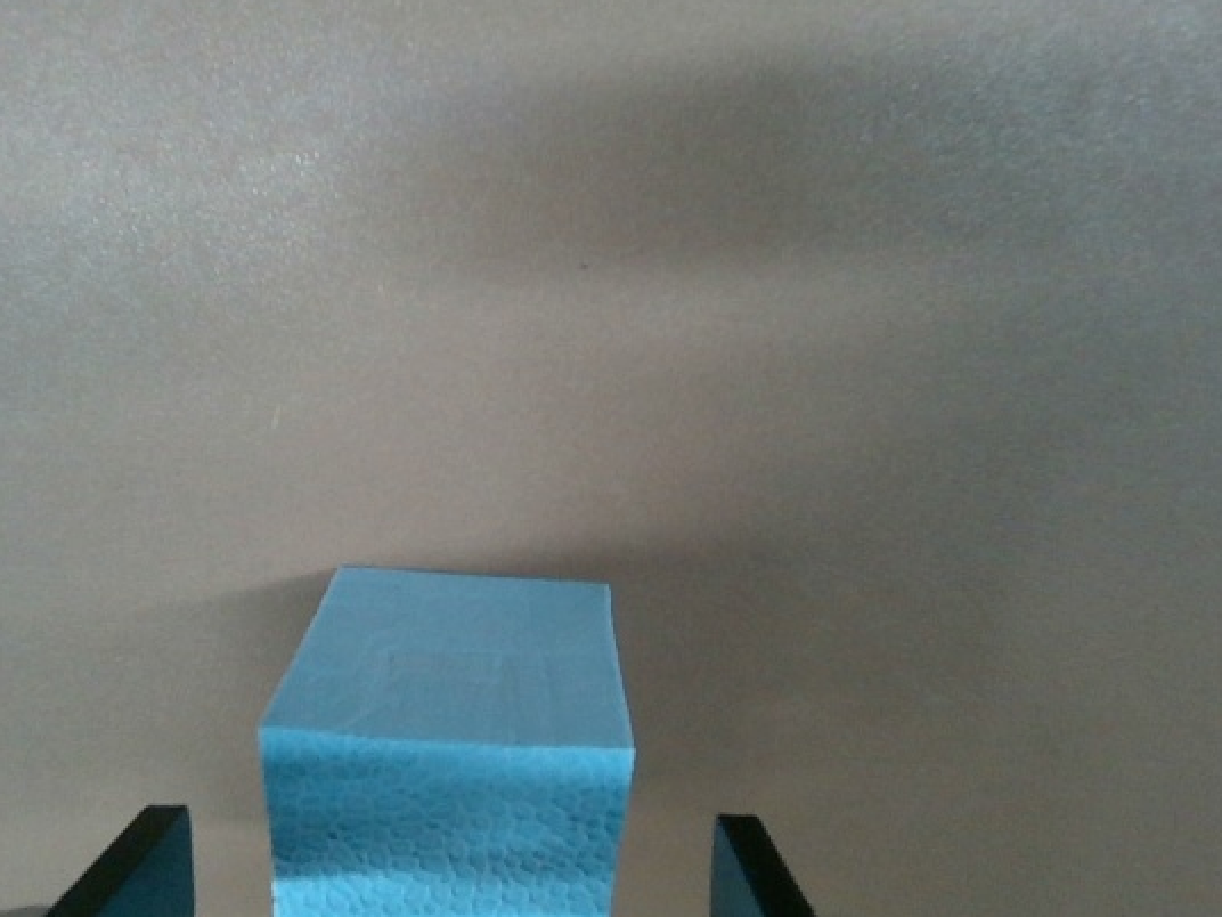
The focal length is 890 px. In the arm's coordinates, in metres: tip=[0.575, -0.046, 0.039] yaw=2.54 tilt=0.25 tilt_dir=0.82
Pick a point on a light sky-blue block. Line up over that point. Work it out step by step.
Light sky-blue block: at (445, 815)
Going straight down, the gripper lands at: (453, 864)
Gap right in the image ≈ 0.002 m
Gap up in the image ≈ 0.024 m
Image right, in the arm's axes = (cos(yaw), sin(yaw)) = (cos(2.54), sin(2.54)) = (-0.824, 0.566)
Image up, in the arm's axes = (-sin(yaw), cos(yaw)) = (-0.566, -0.824)
Move = gap right × image right + gap up × image up = 0.002 × (-0.824, 0.566) + 0.024 × (-0.566, -0.824) = (-0.015, -0.019) m
Target = tip + move = (0.575, -0.046) + (-0.015, -0.019) = (0.560, -0.065) m
Distance to move = √((-0.015)² + (-0.019)²) = 0.024 m
Lined up before the move (within 0.02 m)? 0.024 ≥ 0.02, so no
